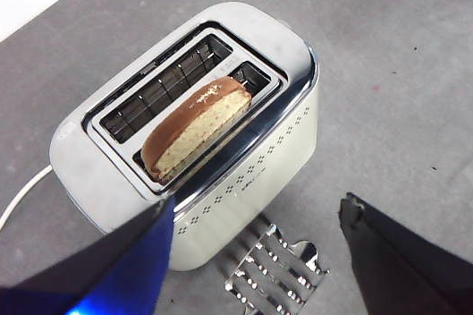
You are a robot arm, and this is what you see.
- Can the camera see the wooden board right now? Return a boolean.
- False
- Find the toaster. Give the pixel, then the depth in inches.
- [250, 172], 14.8 inches
